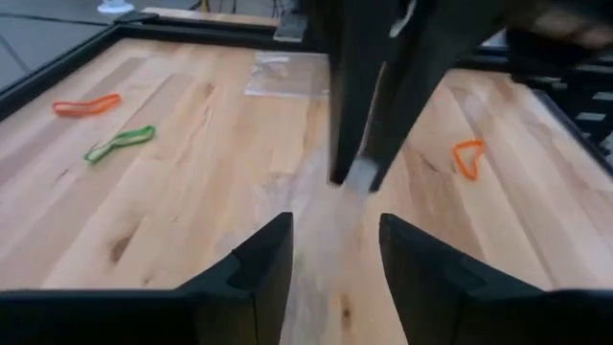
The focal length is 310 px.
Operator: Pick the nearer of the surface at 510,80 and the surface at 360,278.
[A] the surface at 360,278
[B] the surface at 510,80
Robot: [A] the surface at 360,278
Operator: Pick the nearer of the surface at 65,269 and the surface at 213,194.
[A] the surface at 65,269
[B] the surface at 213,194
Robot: [A] the surface at 65,269
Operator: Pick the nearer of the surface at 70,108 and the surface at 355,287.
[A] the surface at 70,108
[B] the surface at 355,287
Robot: [B] the surface at 355,287
